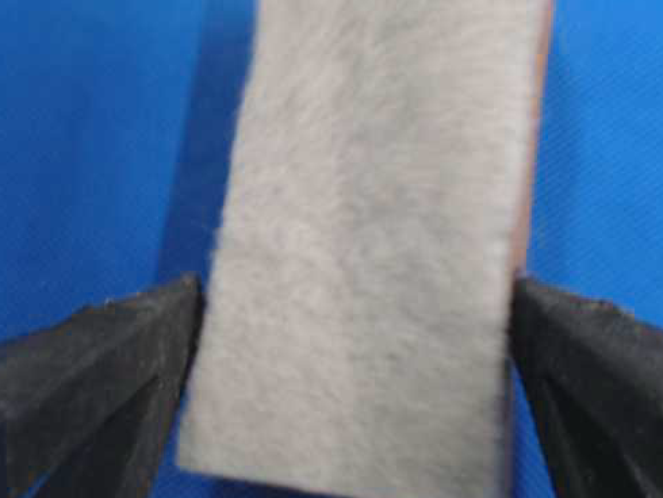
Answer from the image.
- Which is at a greater distance from the camera, the surface at column 348, row 80 or the surface at column 73, row 53?
- The surface at column 73, row 53 is more distant.
- the depth at the surface at column 505, row 129?
- The depth is 142 mm.
- Estimate how far from the lens the surface at column 612, row 463 is.
- That's 129 mm.
- Need depth of the surface at column 127, row 390 from the camera.
- I'd say 130 mm.
- Q: distance between the surface at column 244, row 275 and the surface at column 246, row 313?
- It's about 7 mm.
- If I'm looking through this camera, how far away is the surface at column 244, row 275?
- Looks like 150 mm.
- Guess how far the surface at column 246, row 313 is from the lens.
- 149 mm or so.
